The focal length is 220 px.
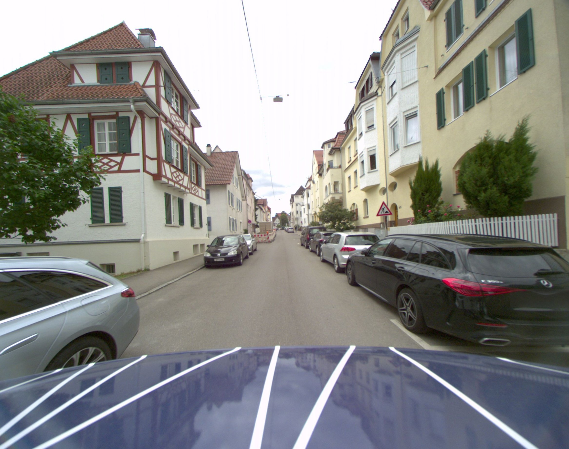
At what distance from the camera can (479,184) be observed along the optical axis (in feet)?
21.9

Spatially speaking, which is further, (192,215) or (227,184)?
(227,184)

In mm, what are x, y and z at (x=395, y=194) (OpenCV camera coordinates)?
(7185, -1943, 14844)

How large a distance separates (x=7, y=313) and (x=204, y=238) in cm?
1530

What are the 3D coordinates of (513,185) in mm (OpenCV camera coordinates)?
(6176, -1029, 6268)

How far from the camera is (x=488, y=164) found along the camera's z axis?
6.82 metres

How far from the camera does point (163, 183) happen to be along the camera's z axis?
34.3 ft

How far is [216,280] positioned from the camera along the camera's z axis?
7.95 metres

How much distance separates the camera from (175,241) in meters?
11.9

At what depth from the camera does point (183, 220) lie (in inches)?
511

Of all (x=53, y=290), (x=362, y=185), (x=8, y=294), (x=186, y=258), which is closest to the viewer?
(x=8, y=294)

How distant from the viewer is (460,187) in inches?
295

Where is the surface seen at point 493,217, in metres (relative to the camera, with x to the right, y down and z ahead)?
(6.18, -0.18, 6.81)

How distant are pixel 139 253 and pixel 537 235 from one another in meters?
13.4

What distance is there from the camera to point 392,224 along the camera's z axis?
15473 mm

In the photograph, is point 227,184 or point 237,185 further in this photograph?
point 237,185

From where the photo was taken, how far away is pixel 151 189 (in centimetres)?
1001

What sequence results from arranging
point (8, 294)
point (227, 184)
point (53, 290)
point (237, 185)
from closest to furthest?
point (8, 294), point (53, 290), point (227, 184), point (237, 185)

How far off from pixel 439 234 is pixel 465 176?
6.71ft

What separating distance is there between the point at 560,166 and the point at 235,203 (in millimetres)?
26126

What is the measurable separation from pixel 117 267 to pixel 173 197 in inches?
179

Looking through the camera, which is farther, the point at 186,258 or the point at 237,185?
the point at 237,185

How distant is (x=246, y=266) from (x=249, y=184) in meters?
31.9
